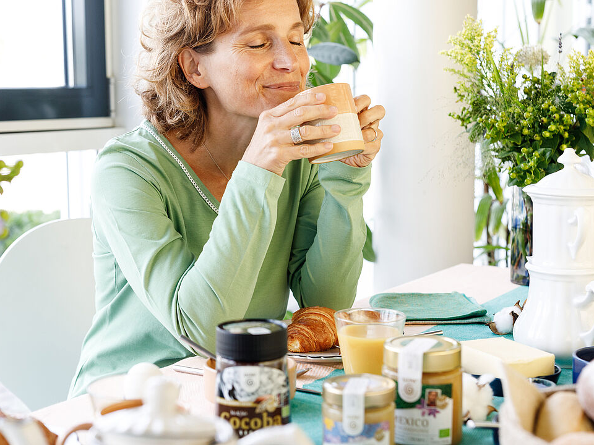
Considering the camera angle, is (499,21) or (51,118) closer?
(51,118)

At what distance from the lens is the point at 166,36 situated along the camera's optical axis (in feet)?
4.67

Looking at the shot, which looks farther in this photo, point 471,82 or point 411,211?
point 411,211

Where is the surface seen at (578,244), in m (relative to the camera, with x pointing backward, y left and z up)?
(-1.04, -0.41, -0.03)

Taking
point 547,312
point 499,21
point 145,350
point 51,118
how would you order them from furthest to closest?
point 499,21 → point 51,118 → point 145,350 → point 547,312

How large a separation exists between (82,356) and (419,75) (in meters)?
1.38

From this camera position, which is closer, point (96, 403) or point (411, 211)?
point (96, 403)

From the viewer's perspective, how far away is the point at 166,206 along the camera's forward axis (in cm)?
134

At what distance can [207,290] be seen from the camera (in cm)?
111

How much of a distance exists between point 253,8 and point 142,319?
24.2 inches

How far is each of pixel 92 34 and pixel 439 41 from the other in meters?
1.12

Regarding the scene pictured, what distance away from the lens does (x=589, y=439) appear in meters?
0.60

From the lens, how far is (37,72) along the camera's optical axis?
222cm

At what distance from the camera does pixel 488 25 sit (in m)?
4.10

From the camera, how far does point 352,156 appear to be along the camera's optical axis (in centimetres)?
139

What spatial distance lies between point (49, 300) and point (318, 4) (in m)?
1.00

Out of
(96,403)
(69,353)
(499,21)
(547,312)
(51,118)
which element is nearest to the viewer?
(96,403)

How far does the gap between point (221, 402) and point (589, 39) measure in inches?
96.0

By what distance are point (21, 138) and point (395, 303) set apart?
1.23 meters

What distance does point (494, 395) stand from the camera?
927 millimetres

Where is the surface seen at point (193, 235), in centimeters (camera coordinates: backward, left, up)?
(-139, 20, -3)

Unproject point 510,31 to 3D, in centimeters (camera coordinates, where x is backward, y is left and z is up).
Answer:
(-426, -127, 114)

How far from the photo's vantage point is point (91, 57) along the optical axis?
2335 millimetres
